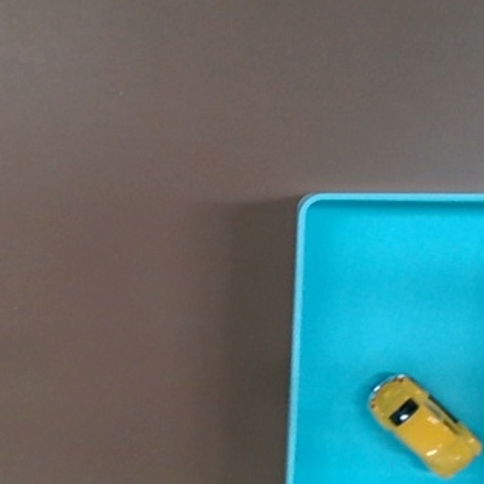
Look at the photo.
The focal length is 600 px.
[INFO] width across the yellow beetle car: 44 mm.
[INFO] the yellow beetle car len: 99 mm.
